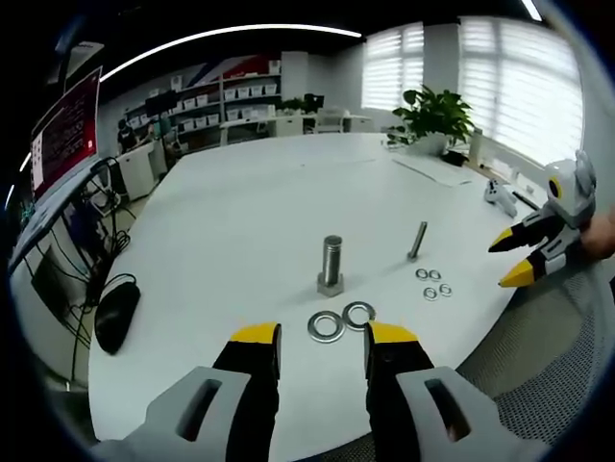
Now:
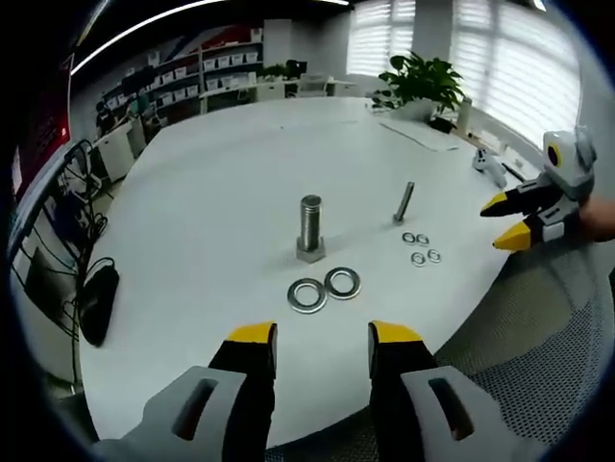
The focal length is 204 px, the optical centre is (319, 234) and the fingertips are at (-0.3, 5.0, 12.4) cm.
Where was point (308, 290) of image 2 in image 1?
[327, 322]
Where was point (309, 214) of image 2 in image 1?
[331, 252]
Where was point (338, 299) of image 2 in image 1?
[355, 331]
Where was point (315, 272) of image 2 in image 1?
[334, 306]
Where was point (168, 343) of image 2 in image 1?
[186, 359]
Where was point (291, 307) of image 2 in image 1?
[311, 336]
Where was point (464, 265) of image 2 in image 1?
[473, 298]
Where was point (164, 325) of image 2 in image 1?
[183, 343]
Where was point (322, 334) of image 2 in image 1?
[338, 361]
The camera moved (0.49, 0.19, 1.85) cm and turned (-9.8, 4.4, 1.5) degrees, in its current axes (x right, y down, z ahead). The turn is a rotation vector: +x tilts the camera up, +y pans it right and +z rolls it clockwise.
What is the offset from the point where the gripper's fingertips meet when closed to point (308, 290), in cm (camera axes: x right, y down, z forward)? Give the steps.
In image 1: (327, 322)
Lens distortion: small
With the camera's turn undone = (327, 322) rotated by (9.8, -4.4, -1.5) degrees = (313, 283)
Parallax in y = 283 - 290 = -7 px, too small to triangulate
Estimated depth ≈ 18.8 cm
Right of the camera ≈ -1.0 cm
Down from the camera ≈ 5.4 cm
From the fingertips = (right, down, depth) - fingertips = (-1.0, 5.4, 18.8) - (-0.3, 5.0, 12.4) = (-0.7, 0.4, 6.4) cm
If I closed now, would that point be between the fingertips? no
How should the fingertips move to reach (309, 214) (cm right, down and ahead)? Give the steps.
In image 1: (331, 252)
Lens distortion: small
With the camera's turn undone = (331, 252) rotated by (9.8, -4.4, -1.5) degrees = (315, 217)
Parallax in x = 315 - 309 = 6 px, too small to triangulate
Estimated depth ≈ 17.4 cm
Right of the camera = (x - centre x) × depth / focal length = (309 - 319) × 17.4 / 204 = -0.9 cm
Down from the camera = (y - centre y) × depth / focal length = (214 - 234) × 17.4 / 204 = -1.7 cm
From the fingertips = (right, down, depth) - fingertips = (-0.9, -1.7, 17.4) - (-0.3, 5.0, 12.4) = (-0.6, -6.7, 5.0) cm
If I closed now, would that point be between the fingertips? no
